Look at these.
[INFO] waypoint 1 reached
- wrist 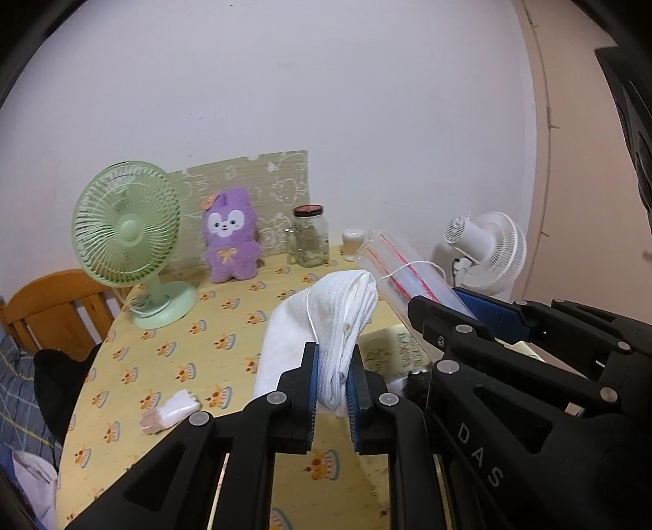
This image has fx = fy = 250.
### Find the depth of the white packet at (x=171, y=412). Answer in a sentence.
The camera sees the white packet at (x=171, y=412) at a depth of 24.2 cm.

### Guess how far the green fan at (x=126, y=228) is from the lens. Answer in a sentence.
Measured from the camera, the green fan at (x=126, y=228) is 28.8 cm away.

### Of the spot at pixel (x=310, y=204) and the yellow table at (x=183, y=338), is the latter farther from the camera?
nope

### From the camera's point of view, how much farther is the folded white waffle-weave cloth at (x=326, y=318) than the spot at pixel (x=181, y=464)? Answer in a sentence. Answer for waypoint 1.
The depth of the folded white waffle-weave cloth at (x=326, y=318) minus the depth of the spot at pixel (x=181, y=464) comes out to 7.2 cm.

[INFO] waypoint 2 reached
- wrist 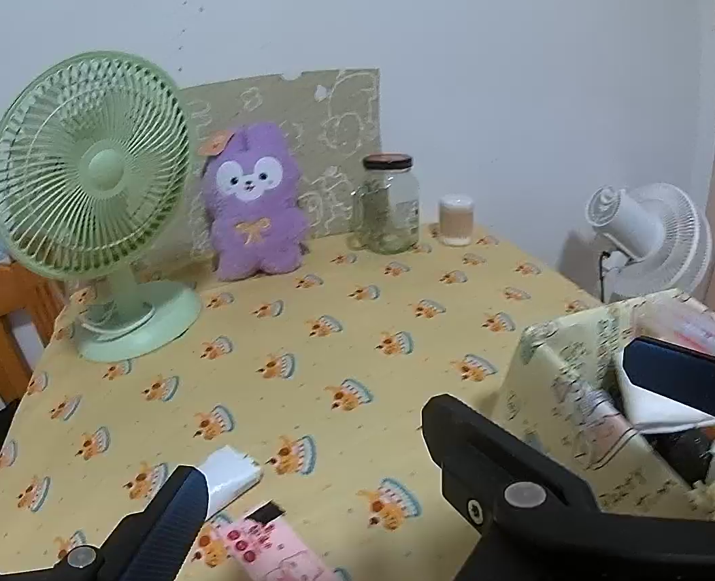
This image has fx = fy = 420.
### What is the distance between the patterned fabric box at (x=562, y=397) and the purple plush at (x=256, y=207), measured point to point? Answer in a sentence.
From the patterned fabric box at (x=562, y=397) to the purple plush at (x=256, y=207) it is 45.2 cm.

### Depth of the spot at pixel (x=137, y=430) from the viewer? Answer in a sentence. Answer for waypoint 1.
From the look of it, the spot at pixel (x=137, y=430) is 22.1 cm from the camera.

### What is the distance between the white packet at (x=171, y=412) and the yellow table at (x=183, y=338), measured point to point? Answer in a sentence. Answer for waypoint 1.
The white packet at (x=171, y=412) and the yellow table at (x=183, y=338) sit about 17.5 cm from each other.

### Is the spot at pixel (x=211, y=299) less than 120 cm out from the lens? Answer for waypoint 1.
yep

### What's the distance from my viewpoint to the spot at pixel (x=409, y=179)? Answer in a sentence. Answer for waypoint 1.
The scene depth at the spot at pixel (x=409, y=179) is 69.7 cm.

